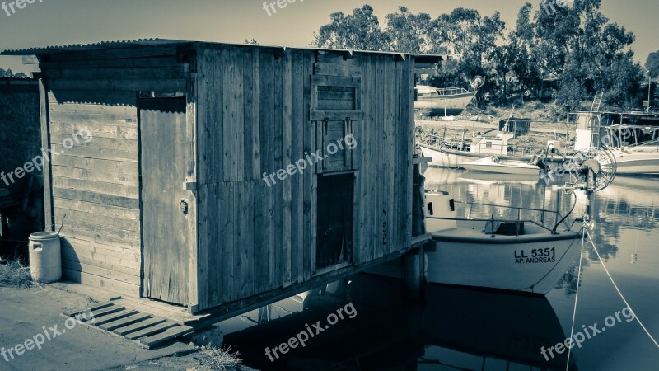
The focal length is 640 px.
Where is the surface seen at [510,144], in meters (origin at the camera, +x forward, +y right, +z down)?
(50.69, 14.25, -3.21)

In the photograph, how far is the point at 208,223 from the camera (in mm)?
10391

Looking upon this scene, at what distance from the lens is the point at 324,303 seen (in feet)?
61.4

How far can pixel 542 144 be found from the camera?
190ft

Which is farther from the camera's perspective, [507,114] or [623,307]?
[507,114]

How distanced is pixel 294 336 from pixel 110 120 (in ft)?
24.4

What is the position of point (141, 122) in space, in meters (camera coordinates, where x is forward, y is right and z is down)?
(10.86, -3.18, -1.06)

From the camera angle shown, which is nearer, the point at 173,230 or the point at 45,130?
the point at 173,230

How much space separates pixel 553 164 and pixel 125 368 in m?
46.3

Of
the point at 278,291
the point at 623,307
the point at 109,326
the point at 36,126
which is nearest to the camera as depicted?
the point at 109,326

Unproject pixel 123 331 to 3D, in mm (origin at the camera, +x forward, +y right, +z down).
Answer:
(9773, -3123, 2209)

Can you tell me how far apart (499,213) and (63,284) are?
2447 cm

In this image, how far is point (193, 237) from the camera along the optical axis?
10281 millimetres

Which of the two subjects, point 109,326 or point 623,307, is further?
point 623,307

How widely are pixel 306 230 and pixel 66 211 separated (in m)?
4.63

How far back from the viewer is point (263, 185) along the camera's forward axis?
37.6 feet

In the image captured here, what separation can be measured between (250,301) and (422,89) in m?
66.4

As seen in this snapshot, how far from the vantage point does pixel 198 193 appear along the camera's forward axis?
1019 cm

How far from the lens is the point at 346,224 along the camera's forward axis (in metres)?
13.6

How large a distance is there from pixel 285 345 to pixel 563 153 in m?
39.7

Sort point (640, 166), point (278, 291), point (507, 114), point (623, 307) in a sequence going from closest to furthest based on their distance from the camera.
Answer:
1. point (278, 291)
2. point (623, 307)
3. point (640, 166)
4. point (507, 114)

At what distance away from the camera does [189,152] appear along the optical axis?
10.2 m

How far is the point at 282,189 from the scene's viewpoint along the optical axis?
11.9 metres
